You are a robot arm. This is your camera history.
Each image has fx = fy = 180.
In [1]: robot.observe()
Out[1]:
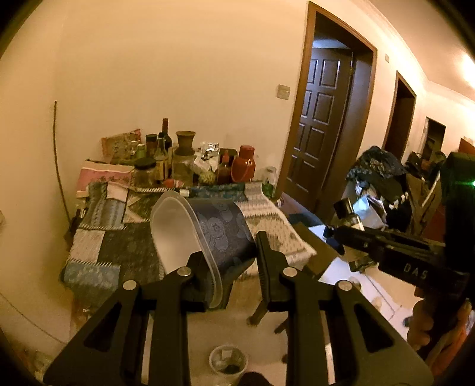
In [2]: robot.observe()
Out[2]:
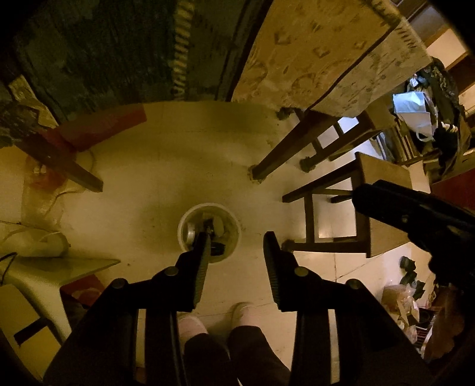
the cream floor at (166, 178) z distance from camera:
67.0 cm
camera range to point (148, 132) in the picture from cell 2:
69.4 cm
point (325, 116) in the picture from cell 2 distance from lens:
32.2 cm
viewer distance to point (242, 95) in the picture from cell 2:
21.5 cm
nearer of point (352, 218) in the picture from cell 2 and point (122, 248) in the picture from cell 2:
point (122, 248) in the picture from cell 2
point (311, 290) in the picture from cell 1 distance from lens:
6.3 cm
